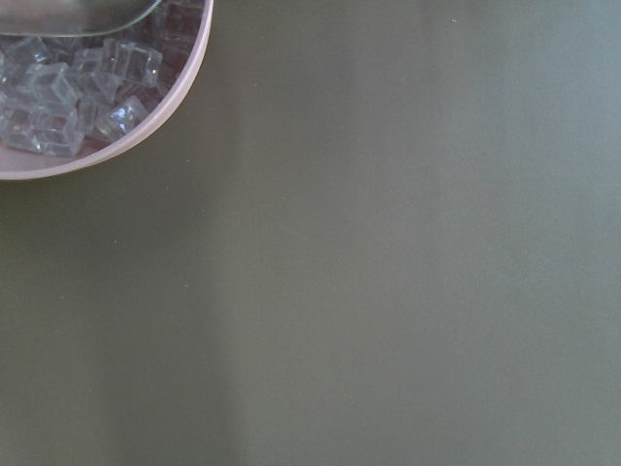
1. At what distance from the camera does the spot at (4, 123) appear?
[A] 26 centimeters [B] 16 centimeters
A
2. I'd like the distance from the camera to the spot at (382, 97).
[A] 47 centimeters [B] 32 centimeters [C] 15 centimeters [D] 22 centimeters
B
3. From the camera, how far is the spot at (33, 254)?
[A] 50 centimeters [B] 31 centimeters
B
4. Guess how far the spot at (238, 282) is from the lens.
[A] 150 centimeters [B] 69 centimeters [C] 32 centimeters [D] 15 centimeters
C
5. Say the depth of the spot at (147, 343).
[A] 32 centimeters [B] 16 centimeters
A
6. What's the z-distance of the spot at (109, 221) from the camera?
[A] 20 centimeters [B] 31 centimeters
B
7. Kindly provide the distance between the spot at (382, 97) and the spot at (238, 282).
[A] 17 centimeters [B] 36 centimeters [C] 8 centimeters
A
